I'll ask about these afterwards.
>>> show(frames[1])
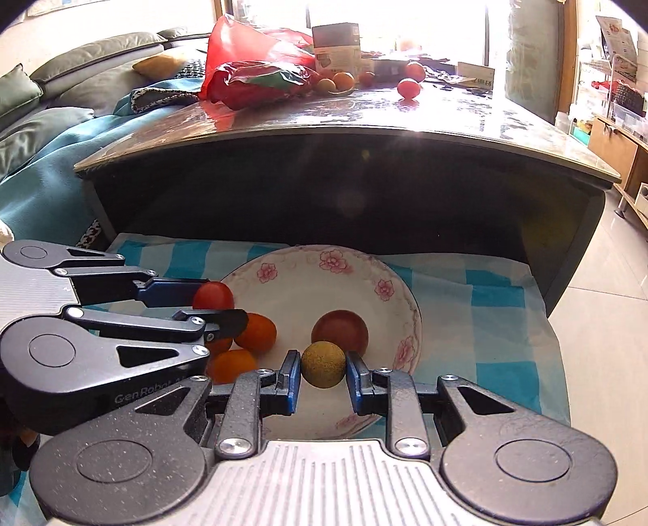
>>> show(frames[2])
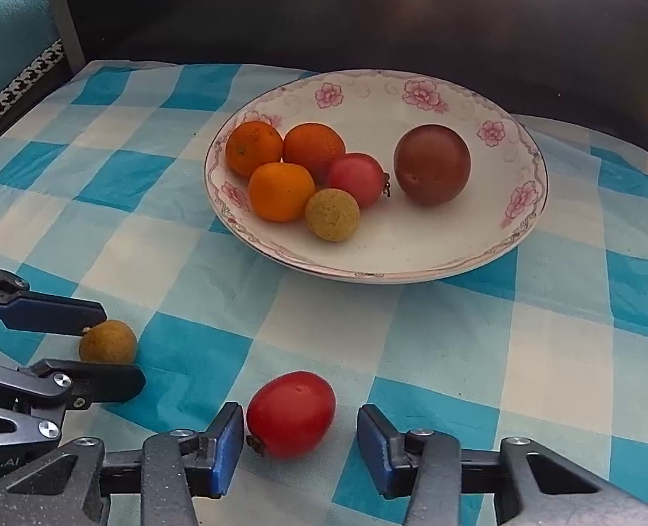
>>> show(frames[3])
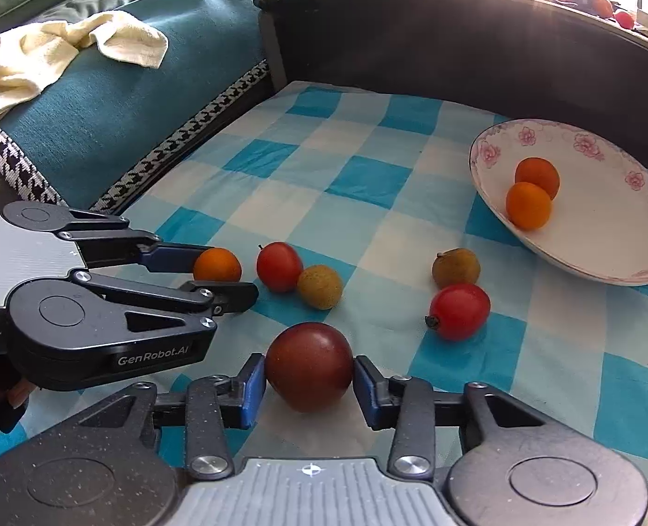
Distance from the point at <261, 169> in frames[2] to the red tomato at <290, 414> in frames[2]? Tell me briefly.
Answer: About 0.125 meters.
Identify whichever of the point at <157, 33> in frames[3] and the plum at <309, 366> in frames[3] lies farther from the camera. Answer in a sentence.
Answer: I think the point at <157, 33> in frames[3].
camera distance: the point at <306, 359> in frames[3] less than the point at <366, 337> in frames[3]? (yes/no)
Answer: yes
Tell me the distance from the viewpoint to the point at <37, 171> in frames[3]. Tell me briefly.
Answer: Looks like 0.199 meters.
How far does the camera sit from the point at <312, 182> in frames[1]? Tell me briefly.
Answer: Depth: 0.252 meters.
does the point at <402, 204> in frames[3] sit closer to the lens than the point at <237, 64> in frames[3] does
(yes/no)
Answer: yes
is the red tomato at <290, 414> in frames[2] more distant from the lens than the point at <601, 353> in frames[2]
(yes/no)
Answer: no
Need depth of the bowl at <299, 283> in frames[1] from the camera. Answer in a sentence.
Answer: The bowl at <299, 283> in frames[1] sits about 0.268 meters away.
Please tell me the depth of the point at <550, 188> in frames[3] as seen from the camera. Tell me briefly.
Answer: Maybe 0.193 meters.
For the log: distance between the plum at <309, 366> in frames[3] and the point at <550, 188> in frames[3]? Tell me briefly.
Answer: 0.194 meters
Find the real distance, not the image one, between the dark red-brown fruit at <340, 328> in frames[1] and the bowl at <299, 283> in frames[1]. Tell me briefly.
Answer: 0.086 meters
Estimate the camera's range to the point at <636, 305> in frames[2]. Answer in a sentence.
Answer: It's roughly 0.185 meters from the lens.
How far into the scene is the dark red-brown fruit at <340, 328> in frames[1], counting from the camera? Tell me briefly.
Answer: 0.195 meters from the camera.
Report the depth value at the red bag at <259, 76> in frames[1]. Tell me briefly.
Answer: 0.255 meters from the camera.
